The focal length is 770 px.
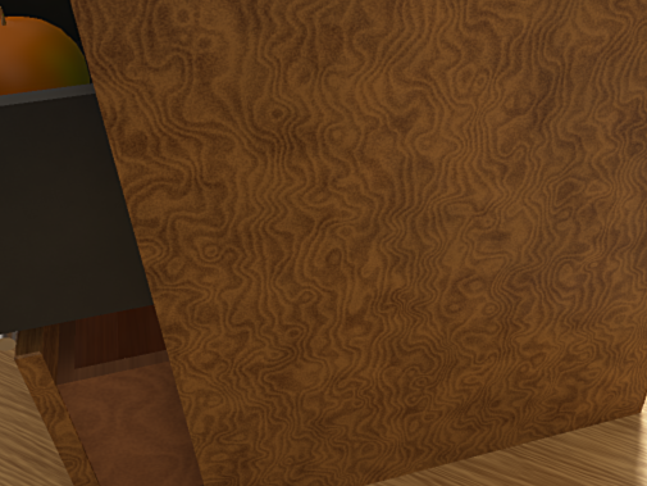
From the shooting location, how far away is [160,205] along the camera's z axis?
309mm

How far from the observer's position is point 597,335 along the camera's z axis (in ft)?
1.418

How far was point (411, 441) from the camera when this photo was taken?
1.497ft

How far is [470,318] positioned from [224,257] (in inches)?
5.47

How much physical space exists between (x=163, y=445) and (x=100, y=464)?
0.034 metres

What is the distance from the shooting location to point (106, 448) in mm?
427

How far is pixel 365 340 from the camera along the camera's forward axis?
1.274 feet

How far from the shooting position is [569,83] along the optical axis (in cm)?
31.4

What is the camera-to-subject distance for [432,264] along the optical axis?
36.5 cm

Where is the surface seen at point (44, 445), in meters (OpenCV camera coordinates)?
(-0.178, 0.130, 0.514)

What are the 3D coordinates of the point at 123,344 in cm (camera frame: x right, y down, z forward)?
(-13.9, 7.1, 55.5)

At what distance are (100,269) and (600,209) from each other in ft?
0.775

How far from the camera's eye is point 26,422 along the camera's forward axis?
0.528 meters

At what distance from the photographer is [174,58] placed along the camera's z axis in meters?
0.271

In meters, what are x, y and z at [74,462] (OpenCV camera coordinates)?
(-0.132, 0.117, 0.426)
